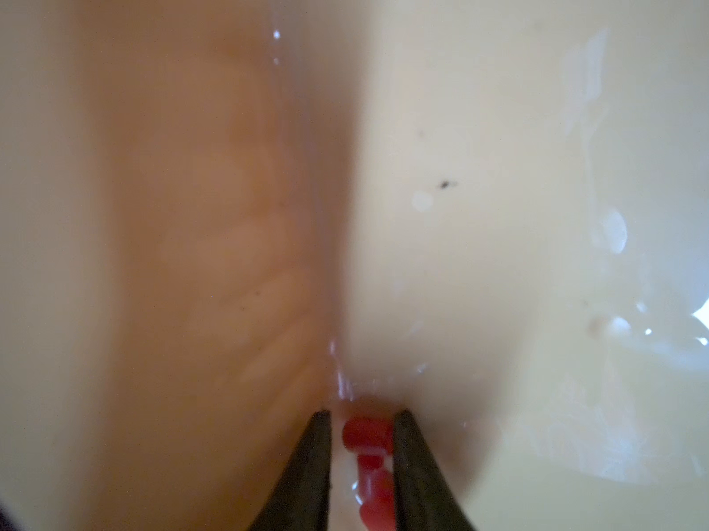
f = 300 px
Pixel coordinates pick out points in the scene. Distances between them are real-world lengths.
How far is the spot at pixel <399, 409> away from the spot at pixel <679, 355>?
The segment joining the spot at pixel <399, 409> and the spot at pixel <679, 355> has a length of 6.6 centimetres.

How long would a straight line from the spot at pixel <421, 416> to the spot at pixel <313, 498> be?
The spot at pixel <421, 416> and the spot at pixel <313, 498> sit about 3.9 centimetres from each other.

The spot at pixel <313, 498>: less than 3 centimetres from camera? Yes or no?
no

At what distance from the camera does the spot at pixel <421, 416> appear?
The depth of the spot at pixel <421, 416> is 9.3 centimetres.

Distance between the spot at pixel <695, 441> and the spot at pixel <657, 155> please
A string stretched from the spot at pixel <695, 441> to the spot at pixel <657, 155> would measure 6.3 centimetres.

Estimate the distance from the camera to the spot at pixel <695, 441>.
The camera is separated from the spot at pixel <695, 441> by 6.8 centimetres.

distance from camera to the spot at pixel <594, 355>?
Along the camera's viewing axis, the spot at pixel <594, 355> is 6.9 centimetres out.

